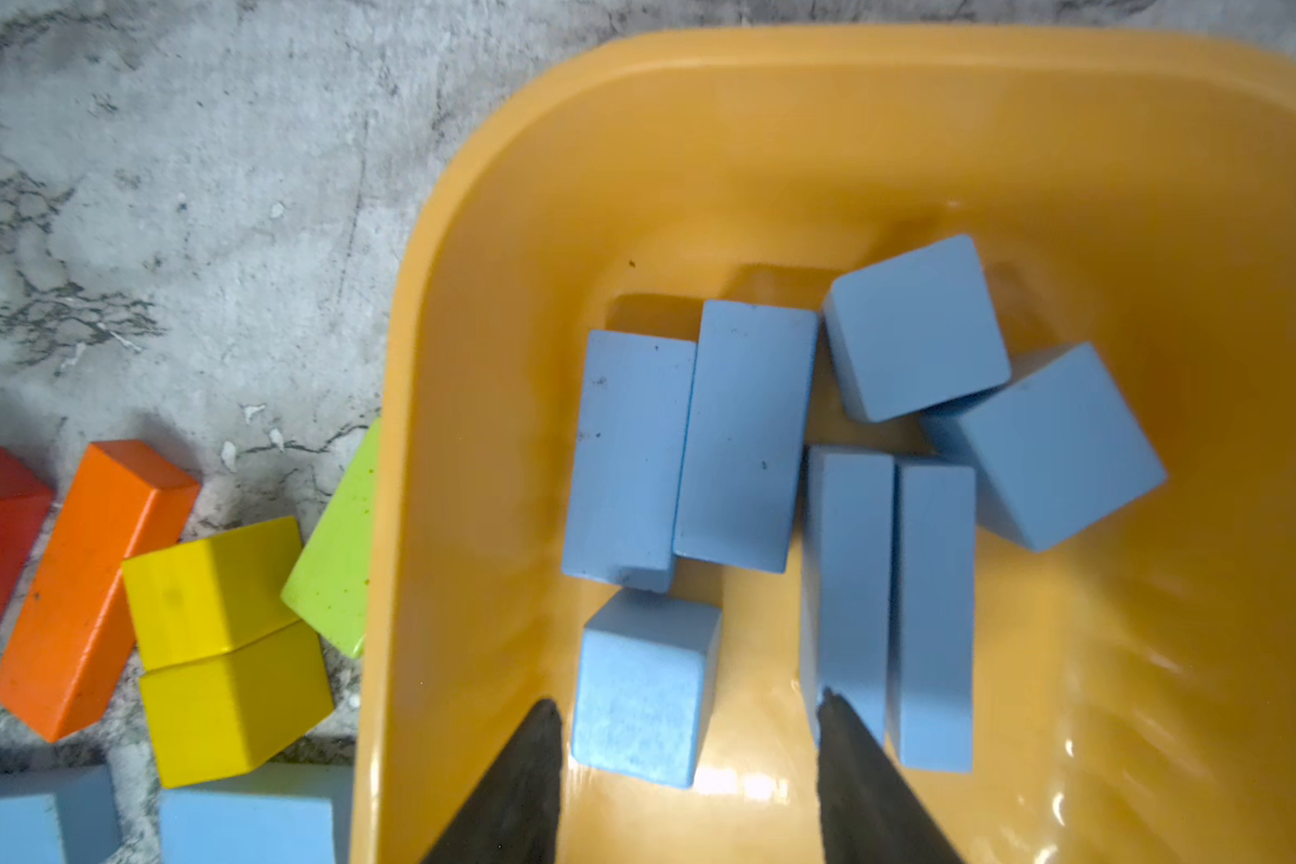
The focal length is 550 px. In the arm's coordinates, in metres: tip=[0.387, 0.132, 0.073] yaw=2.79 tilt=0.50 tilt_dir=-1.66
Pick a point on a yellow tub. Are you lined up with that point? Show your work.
Yellow tub: at (1236, 660)
Going straight down, the gripper lands at: (712, 666)
Offset right in the image ~ 0.101 m
Offset up in the image ~ 0.009 m
Image right, in the arm's axes = (cos(yaw), sin(yaw)) = (cos(2.79), sin(2.79)) = (-0.939, 0.344)
Image up, in the arm's axes = (-sin(yaw), cos(yaw)) = (-0.344, -0.939)
Move = offset right * image right + offset up * image up = 0.101 * (-0.939, 0.344) + 0.009 * (-0.344, -0.939) = (-0.098, 0.026) m
Goal = tip + move = (0.387, 0.132) + (-0.098, 0.026) = (0.289, 0.158) m
Length of the move = sqrt((-0.098)**2 + 0.026**2) = 0.101 m
Lined up (within 0.02 m)? 0.101 >= 0.02, so no
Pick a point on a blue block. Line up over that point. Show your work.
Blue block: at (757, 343)
Going straight down, the gripper lands at: (712, 666)
Offset right in the image ~ 0.010 m
Offset up in the image ~ 0.070 m
Image right, in the arm's axes = (cos(yaw), sin(yaw)) = (cos(2.79), sin(2.79)) = (-0.939, 0.344)
Image up, in the arm's axes = (-sin(yaw), cos(yaw)) = (-0.344, -0.939)
Move = offset right * image right + offset up * image up = 0.010 * (-0.939, 0.344) + 0.070 * (-0.344, -0.939) = (-0.033, -0.062) m
Goal = tip + move = (0.387, 0.132) + (-0.033, -0.062) = (0.354, 0.070) m
Length of the move = sqrt((-0.033)**2 + (-0.062)**2) = 0.070 m
Lined up to begin with (within 0.02 m)? 0.070 >= 0.02, so no
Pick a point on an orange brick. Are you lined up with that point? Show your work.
Orange brick: at (131, 496)
Going straight down, the gripper lands at: (712, 666)
Offset right in the image ~ -0.182 m
Offset up in the image ~ 0.030 m
Image right, in the arm's axes = (cos(yaw), sin(yaw)) = (cos(2.79), sin(2.79)) = (-0.939, 0.344)
Image up, in the arm's axes = (-sin(yaw), cos(yaw)) = (-0.344, -0.939)
Move = offset right * image right + offset up * image up = -0.182 * (-0.939, 0.344) + 0.030 * (-0.344, -0.939) = (0.161, -0.091) m
Goal = tip + move = (0.387, 0.132) + (0.161, -0.091) = (0.548, 0.041) m
Length of the move = sqrt(0.161**2 + (-0.091)**2) = 0.185 m
Lined up (within 0.02 m)? 0.185 >= 0.02, so no
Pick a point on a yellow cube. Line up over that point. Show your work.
Yellow cube: at (229, 708)
Going straight down, the gripper lands at: (712, 666)
Offset right in the image ~ -0.131 m
Offset up in the image ~ -0.020 m
Image right, in the arm's axes = (cos(yaw), sin(yaw)) = (cos(2.79), sin(2.79)) = (-0.939, 0.344)
Image up, in the arm's axes = (-sin(yaw), cos(yaw)) = (-0.344, -0.939)
Move = offset right * image right + offset up * image up = -0.131 * (-0.939, 0.344) + (-0.020) * (-0.344, -0.939) = (0.130, -0.026) m
Goal = tip + move = (0.387, 0.132) + (0.130, -0.026) = (0.517, 0.106) m
Length of the move = sqrt(0.130**2 + (-0.026)**2) = 0.133 m
Lined up to begin with (within 0.02 m)? 0.133 >= 0.02, so no
